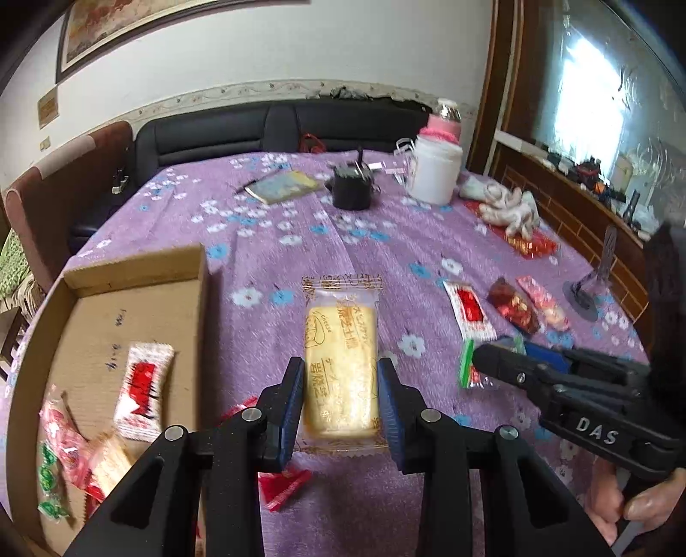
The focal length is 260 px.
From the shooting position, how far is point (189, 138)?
1.05 m

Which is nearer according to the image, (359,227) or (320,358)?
(320,358)

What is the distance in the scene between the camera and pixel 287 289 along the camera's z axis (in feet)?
0.79

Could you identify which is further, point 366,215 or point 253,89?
point 253,89

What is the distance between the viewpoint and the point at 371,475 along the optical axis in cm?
13.4

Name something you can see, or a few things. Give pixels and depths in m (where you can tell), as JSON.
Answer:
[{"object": "clear wrapper", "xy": [341, 360]}, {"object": "red wrapper", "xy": [283, 484], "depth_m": 0.119}, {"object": "black stand", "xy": [587, 291]}, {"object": "cardboard box", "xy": [141, 300], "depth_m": 0.210}]

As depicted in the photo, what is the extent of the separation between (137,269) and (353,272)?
0.734ft

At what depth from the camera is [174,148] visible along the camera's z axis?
105.2cm

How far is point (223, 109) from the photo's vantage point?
1.05 meters

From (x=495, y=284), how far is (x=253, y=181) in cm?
40.6

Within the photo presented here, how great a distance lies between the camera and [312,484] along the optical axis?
0.13m

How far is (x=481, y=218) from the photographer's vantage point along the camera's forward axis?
379mm

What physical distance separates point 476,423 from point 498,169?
146.6 cm

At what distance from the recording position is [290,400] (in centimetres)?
8.8

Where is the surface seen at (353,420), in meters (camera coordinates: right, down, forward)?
(0.006, 0.054, 0.104)

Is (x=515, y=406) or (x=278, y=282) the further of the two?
(x=278, y=282)

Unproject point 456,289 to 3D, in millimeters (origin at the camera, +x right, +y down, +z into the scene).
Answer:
(119, -6, 249)

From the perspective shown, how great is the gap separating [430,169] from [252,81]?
55.61 inches
